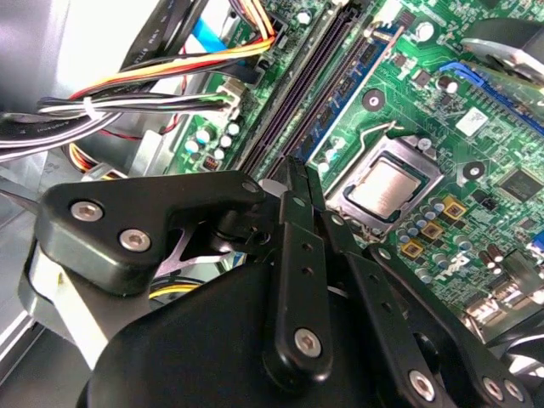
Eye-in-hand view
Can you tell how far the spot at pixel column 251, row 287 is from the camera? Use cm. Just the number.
8.2

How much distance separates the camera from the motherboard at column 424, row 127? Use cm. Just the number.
18.5

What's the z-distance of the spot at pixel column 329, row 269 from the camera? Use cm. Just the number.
11.0

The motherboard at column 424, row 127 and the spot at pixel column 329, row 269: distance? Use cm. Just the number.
11.8

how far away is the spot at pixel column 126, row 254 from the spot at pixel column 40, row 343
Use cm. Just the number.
19.5

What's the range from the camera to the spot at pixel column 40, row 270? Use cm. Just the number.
7.8

